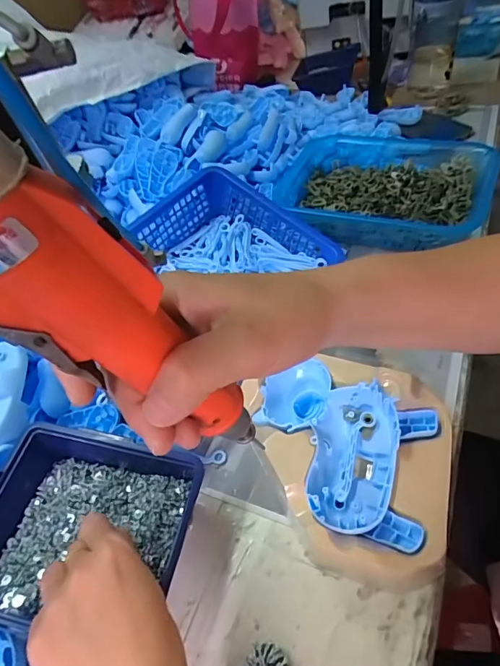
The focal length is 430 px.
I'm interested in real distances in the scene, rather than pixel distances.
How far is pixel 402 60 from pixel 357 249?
0.586 metres

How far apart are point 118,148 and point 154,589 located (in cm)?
64.3

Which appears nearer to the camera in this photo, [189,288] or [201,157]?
[189,288]

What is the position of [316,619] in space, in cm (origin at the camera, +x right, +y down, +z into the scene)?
(5.0, 21.3, 31.7)

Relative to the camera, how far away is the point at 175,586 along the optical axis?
346 mm

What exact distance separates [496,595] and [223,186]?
0.520 meters

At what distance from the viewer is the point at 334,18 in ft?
2.911

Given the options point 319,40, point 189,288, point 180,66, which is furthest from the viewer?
point 319,40

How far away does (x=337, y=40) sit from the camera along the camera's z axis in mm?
942

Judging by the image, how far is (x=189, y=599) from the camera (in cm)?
34.0

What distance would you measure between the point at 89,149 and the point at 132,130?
2.94 inches

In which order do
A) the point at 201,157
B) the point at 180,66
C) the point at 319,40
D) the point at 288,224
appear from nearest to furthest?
the point at 288,224
the point at 201,157
the point at 180,66
the point at 319,40

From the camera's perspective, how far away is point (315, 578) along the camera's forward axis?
33.3 cm

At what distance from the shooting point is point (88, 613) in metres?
0.239

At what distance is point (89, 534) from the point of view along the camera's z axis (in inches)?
11.36

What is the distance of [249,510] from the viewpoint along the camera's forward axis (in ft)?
1.228

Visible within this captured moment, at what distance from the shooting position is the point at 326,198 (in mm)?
589

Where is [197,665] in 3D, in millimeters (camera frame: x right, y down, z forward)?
(-38, 244, 313)

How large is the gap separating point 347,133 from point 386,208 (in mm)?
162

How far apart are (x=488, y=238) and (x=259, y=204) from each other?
0.298 meters

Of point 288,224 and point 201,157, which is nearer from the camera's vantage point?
point 288,224

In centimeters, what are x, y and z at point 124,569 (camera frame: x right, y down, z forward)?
(-7.6, 14.4, 25.9)

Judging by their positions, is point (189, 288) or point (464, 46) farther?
point (464, 46)
